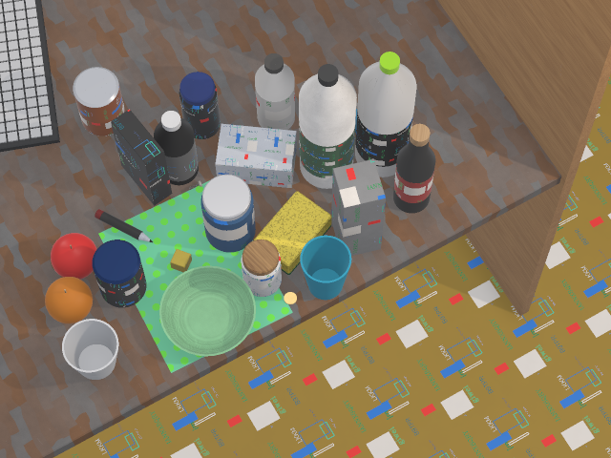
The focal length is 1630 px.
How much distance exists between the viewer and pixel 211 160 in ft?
8.824

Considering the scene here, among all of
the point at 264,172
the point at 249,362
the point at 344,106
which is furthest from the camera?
the point at 249,362

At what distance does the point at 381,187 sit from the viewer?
244.9 cm

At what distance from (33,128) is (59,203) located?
0.140 meters

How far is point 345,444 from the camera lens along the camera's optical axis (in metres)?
3.154

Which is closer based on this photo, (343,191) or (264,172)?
(343,191)

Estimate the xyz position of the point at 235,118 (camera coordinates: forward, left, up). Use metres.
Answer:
(2.720, 0.117, 0.183)

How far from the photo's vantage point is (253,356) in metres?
3.226

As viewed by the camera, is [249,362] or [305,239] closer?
[305,239]

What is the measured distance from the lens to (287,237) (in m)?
2.591

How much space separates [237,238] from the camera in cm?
257.0

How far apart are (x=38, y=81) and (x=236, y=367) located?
776 millimetres

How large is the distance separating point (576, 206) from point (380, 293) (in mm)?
447

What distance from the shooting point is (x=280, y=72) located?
2.566 meters

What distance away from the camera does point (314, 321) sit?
325.5cm

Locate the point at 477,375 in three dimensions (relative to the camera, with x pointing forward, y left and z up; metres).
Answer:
(3.208, -0.338, -0.288)

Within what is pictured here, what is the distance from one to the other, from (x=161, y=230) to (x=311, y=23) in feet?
1.493
